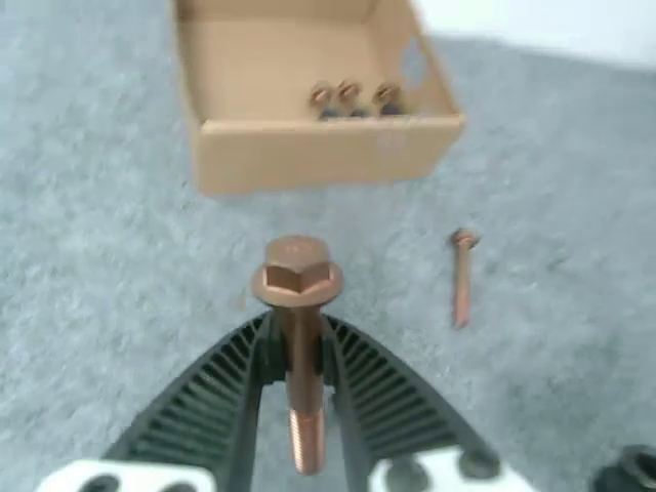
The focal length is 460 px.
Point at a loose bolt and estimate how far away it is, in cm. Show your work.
Position in the image: (461, 278)
Opposite edges: (464, 229), (464, 326)
Span in pixels = 326 - 229 = 97 px
Real span: about 7.6 cm
Depth = focal length * real span / span in pixels = 460 * 7.6 / 97 = 36.0 cm
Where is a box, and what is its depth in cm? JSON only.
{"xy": [319, 154], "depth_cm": 32.8}
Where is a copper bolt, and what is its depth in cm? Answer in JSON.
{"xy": [298, 339], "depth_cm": 11.2}
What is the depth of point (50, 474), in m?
0.233
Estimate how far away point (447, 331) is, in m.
0.331
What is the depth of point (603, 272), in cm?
39.7
